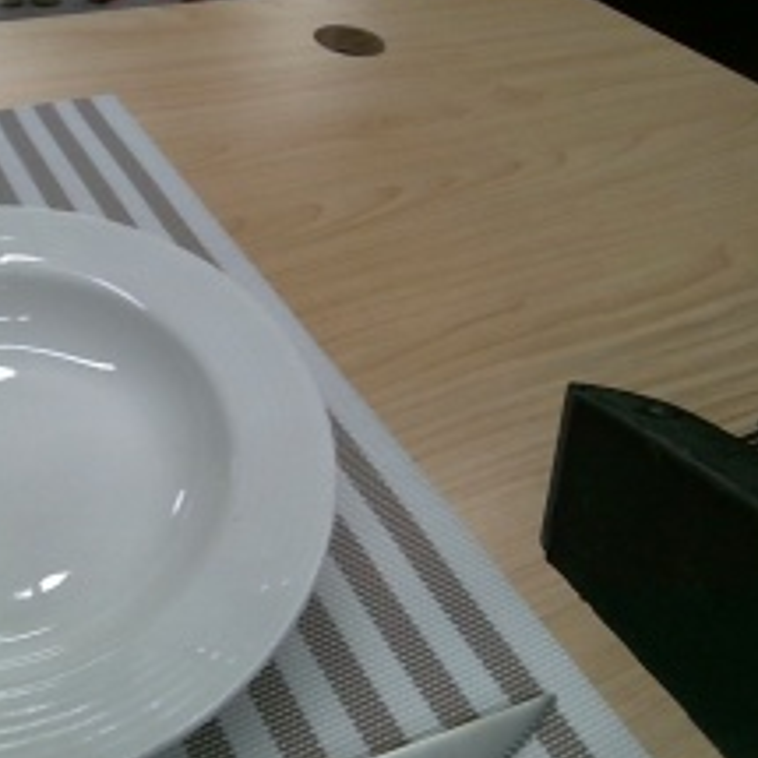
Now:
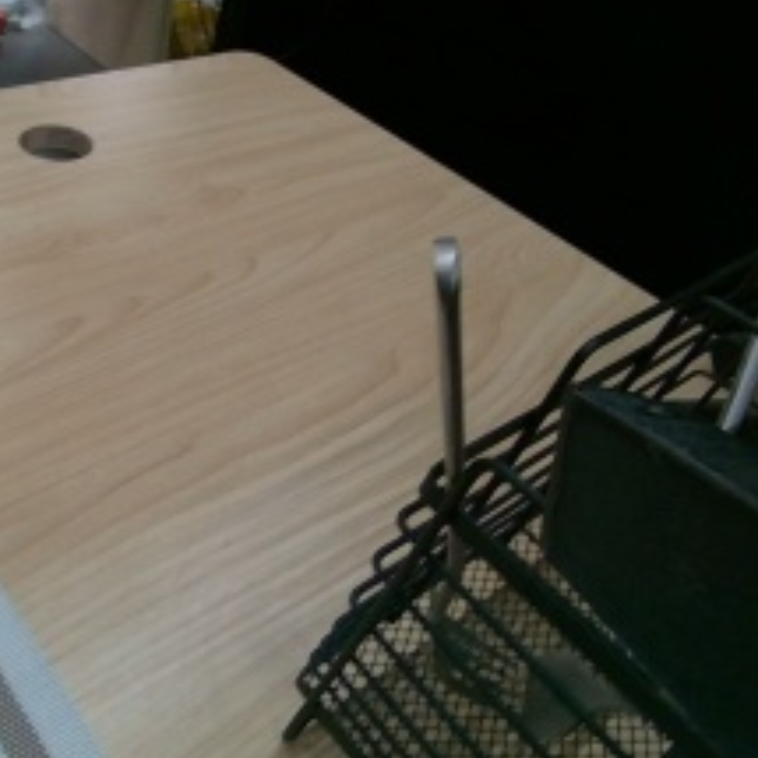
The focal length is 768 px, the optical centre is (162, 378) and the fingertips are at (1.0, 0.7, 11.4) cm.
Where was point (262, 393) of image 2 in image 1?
[587, 268]
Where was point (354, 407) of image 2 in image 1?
[685, 291]
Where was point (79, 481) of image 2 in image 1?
[418, 319]
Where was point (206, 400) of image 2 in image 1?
[531, 268]
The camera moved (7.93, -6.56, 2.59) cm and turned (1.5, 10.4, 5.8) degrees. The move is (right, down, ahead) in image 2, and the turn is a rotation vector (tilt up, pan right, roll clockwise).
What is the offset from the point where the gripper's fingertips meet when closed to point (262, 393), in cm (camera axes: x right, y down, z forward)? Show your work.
Same point in image 1: (587, 268)
Lens distortion: small
Corrected for the turn = (587, 268) rotated by (-1.5, -10.4, -5.8) degrees = (408, 264)
Disparity in x = 408 − 262 = 146 px
Pixels from centre = 408 − 162 = 246 px
Depth = (focal length × move right − pixels from centre × move ahead) / disparity = (768 × 7.93 − 246 × 2.59) / 146 = (6090.24 − 637.14) / 146 = 5453.1 / 146 = 37.4 cm
Right of the camera = (x − centre x) × depth / focal length = (262 − 162) × 37.4 / 768 = 4.9 cm
Down from the camera = (y − centre y) × depth / focal length = (393 − 378) × 37.4 / 768 = 0.7 cm
Offset = (right, down, depth) − fingertips = (4.9, 0.7, 37.4) − (1.0, 0.7, 11.4) = (3.9, 0.0, 26.0) cm
Between the fingers? no
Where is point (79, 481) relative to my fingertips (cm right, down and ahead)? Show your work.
Same point in image 1: (418, 319)
Lens distortion: small
Corrected for the turn = (418, 319) rotated by (-1.5, -10.4, -5.8) degrees = (264, 324)
Disparity in x = 264 − 79 = 185 px
Pixels from centre = 264 − 162 = 102 px
Depth = (focal length × move right − pixels from centre × move ahead) / disparity = (768 × 7.93 − 102 × 2.59) / 185 = (6090.24 − 264.18) / 185 = 5826.06 / 185 = 31.5 cm
Right of the camera = (x − centre x) × depth / focal length = (79 − 162) × 31.5 / 768 = -3.4 cm
Down from the camera = (y − centre y) × depth / focal length = (481 − 378) × 31.5 / 768 = 4.2 cm
Offset = (right, down, depth) − fingertips = (-3.4, 4.2, 31.5) − (1.0, 0.7, 11.4) = (-4.4, 3.5, 20.1) cm
Between the fingers? no
